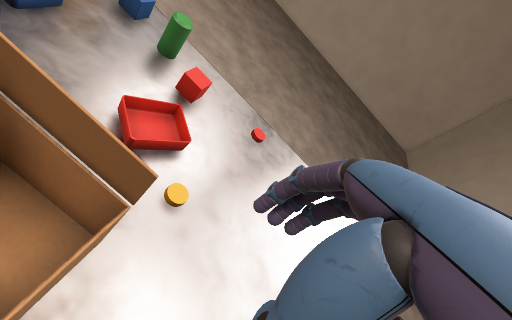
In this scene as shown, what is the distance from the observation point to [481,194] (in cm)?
321.7

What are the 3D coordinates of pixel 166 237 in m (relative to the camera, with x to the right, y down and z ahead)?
(-0.138, 0.120, 0.395)

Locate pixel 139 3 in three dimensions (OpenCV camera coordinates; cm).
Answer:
(-25.9, -34.7, 56.8)

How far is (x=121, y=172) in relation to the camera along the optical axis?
235 mm

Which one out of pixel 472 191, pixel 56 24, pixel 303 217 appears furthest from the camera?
pixel 472 191

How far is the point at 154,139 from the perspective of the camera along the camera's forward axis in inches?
16.82

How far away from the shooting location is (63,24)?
1.528 ft

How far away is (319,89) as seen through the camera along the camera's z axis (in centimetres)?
368.0

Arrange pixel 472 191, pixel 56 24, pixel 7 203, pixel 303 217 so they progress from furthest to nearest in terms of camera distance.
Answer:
pixel 472 191 > pixel 56 24 > pixel 7 203 > pixel 303 217

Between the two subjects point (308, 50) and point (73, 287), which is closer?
point (73, 287)

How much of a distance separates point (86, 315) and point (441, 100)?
5.472 meters

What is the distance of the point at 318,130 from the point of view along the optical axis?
9.715 feet

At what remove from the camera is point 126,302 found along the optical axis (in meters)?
0.322

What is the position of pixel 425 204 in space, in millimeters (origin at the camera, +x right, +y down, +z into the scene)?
(51, 13, 77)

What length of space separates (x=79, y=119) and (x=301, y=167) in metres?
0.186

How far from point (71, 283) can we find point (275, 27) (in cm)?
410.6

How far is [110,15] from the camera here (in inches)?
21.79

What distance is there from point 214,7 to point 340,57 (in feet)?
8.810

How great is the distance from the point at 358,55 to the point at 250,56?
263.0cm

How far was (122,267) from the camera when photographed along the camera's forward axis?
0.338m

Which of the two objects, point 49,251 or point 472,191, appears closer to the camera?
point 49,251

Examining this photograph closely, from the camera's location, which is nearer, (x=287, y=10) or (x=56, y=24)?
(x=56, y=24)

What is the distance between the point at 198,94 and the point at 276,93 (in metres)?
2.280
